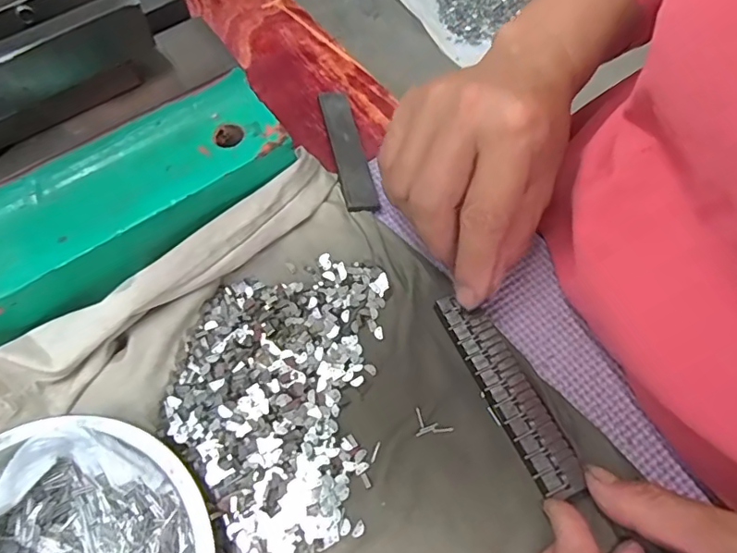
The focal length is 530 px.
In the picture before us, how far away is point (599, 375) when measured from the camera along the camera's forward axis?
0.25 meters

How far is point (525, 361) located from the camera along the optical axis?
24.9 cm

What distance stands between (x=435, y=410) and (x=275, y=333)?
8.2 centimetres

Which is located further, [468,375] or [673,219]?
[468,375]

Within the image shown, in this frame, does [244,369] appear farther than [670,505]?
Yes

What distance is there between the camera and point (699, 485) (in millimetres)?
230

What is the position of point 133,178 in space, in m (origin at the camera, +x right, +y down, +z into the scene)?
(-0.110, -0.046, 0.245)

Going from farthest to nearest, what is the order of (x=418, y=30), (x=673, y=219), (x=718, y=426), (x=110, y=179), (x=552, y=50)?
(x=418, y=30)
(x=552, y=50)
(x=110, y=179)
(x=673, y=219)
(x=718, y=426)

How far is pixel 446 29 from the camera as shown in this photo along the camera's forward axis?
4.761ft

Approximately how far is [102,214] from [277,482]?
0.466ft

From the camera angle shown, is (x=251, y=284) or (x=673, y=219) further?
(x=251, y=284)

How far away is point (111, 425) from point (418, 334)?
141 mm

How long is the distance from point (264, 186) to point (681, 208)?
186mm

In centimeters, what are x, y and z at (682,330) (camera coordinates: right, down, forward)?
(12.0, 2.1, 20.7)

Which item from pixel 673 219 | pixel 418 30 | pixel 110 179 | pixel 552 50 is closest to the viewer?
pixel 673 219

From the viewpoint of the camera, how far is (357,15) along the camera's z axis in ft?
4.79

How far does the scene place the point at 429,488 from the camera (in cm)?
22.7

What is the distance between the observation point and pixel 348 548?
0.708ft

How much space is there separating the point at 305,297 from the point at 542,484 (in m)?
0.13

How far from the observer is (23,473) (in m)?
0.21

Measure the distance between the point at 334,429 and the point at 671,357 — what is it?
0.14 metres

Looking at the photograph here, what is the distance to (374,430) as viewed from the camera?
0.778 ft

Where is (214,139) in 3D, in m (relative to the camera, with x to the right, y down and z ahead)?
(-0.077, -0.068, 0.260)
